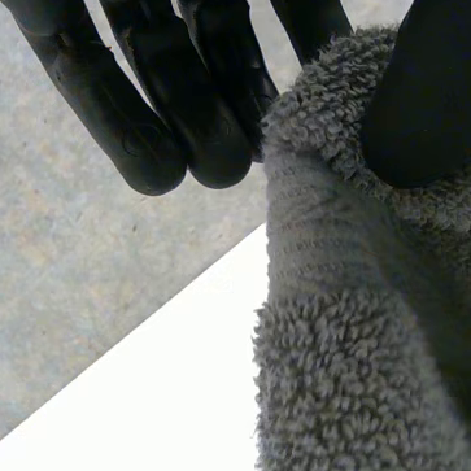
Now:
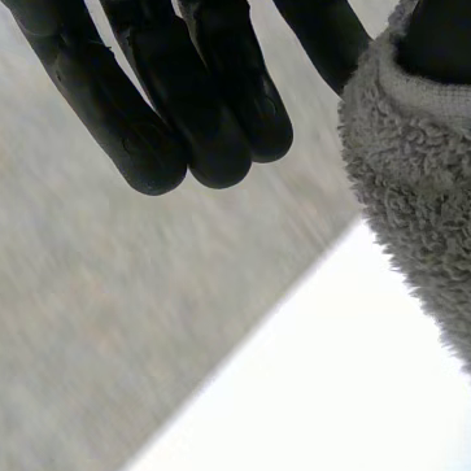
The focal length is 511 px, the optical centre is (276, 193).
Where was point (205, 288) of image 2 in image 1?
[157, 209]
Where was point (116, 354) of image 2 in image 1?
[49, 269]
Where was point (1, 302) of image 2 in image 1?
out of view
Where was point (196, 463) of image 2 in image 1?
[119, 392]
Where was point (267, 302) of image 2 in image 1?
[228, 235]
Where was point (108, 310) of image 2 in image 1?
[43, 219]
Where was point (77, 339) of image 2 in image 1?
[6, 245]
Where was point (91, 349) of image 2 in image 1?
[21, 259]
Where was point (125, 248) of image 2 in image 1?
[67, 152]
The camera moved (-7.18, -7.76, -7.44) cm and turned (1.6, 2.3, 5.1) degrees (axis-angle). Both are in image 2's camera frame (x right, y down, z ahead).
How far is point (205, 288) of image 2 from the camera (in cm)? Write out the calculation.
Match in image 1: (157, 209)
Lens distortion: small
With the camera's turn undone = (157, 209) rotated by (-1.6, -2.3, -5.1) degrees = (138, 235)
Disparity in x = 138 - 205 = -67 px
Pixels from centre = 138 - 276 = -138 px
Depth = (focal length · move right - pixels from centre · move ahead) / disparity = (511 · (-7.18) - (-138) · (-7.44)) / (-67) = (-3668.98 - 1026.72) / (-67) = -4695.7 / (-67) = 70.1 cm
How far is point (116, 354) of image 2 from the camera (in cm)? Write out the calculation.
Match in image 1: (49, 269)
Lens distortion: small
With the camera's turn undone = (49, 269) rotated by (-1.6, -2.3, -5.1) degrees = (31, 307)
Disparity in x = 31 - 116 = -85 px
Pixels from centre = 31 - 276 = -245 px
Depth = (focal length · move right - pixels from centre · move ahead) / disparity = (511 · (-7.18) - (-245) · (-7.44)) / (-85) = (-3668.98 - 1822.8) / (-85) = -5491.78 / (-85) = 64.6 cm
